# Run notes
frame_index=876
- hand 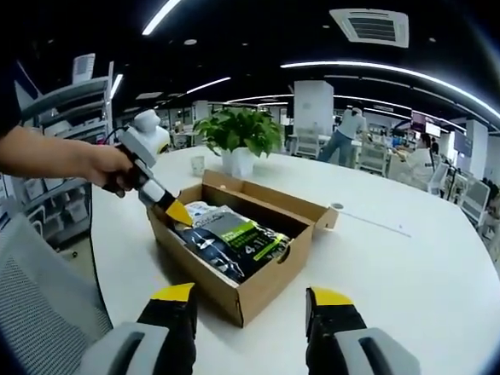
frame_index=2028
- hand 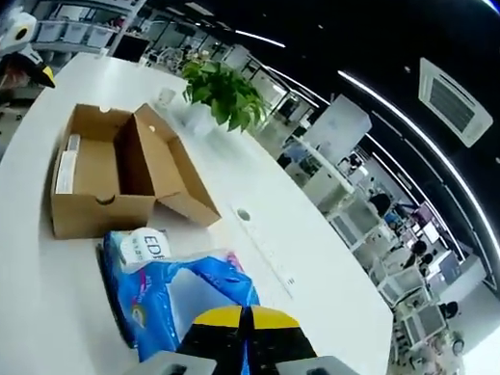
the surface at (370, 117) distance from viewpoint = 194.4 inches
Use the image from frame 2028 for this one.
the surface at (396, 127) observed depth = 160.5 inches
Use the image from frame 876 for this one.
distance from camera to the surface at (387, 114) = 179.1 inches
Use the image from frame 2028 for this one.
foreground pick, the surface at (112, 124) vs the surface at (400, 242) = the surface at (112, 124)
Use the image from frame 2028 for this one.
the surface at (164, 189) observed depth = 12.4 inches
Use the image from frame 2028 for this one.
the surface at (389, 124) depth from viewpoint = 166.4 inches
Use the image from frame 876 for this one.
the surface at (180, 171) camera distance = 35.5 inches
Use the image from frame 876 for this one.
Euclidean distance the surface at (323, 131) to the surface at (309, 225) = 224.6 inches
